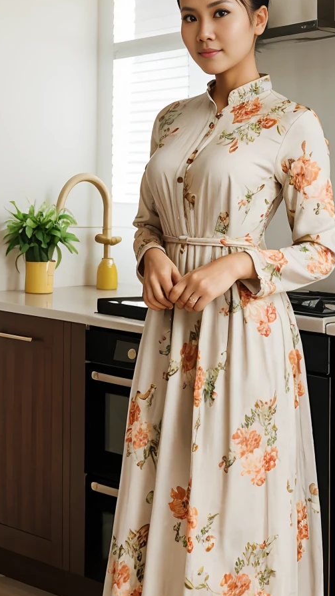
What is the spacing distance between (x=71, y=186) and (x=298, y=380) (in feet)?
5.59

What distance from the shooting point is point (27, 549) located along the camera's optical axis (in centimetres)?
311

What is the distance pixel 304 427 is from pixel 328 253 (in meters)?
0.36

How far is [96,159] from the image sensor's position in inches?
149

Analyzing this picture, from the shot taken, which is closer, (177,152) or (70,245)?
(177,152)

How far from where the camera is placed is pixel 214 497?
181 cm

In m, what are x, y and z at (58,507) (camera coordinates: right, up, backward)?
(-0.33, -0.63, -3.00)

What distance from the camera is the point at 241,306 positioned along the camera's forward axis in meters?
1.82

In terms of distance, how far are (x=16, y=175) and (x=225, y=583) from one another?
6.54 feet

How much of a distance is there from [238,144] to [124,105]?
1.94 m

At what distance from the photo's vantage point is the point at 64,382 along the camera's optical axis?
2964 millimetres

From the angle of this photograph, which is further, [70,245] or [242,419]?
[70,245]

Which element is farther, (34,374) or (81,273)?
(81,273)

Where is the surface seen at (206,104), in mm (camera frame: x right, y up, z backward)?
(76, 372, -1950)

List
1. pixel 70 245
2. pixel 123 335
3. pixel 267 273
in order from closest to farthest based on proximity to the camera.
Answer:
pixel 267 273, pixel 123 335, pixel 70 245

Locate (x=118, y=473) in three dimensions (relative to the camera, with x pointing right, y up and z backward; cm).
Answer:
(-14, -50, -282)

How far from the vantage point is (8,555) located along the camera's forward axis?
3.29 m

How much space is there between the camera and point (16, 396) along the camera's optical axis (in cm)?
313

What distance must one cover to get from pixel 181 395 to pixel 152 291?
0.67ft

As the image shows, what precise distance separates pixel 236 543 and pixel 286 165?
2.27 ft

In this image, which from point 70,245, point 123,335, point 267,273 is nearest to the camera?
point 267,273

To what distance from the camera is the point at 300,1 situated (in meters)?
2.77

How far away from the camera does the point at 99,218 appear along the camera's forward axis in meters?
3.77
